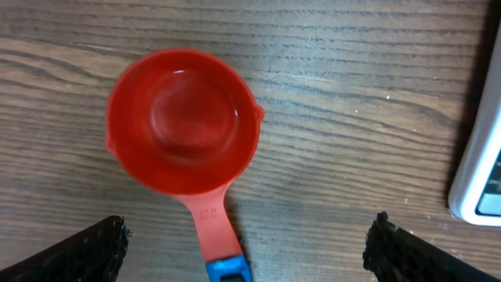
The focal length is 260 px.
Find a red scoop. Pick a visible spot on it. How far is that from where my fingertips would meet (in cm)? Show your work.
Where the fingertips would meet: at (249, 231), depth ≈ 9.5 cm
Red scoop: at (184, 121), depth ≈ 13.5 cm
Ahead = object depth - fingertip depth = 13.5 - 9.5 = 4.0 cm
Right of the fingertips ≈ -3.5 cm
Down from the fingertips ≈ -4.4 cm
Total distance = sqrt(ahead^2 + right^2 + down^2) = sqrt(4.0^2 + (-3.5)^2 + (-4.4)^2) = 6.9 cm
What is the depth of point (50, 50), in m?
0.13
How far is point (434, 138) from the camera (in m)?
0.15
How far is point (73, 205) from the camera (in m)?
0.14
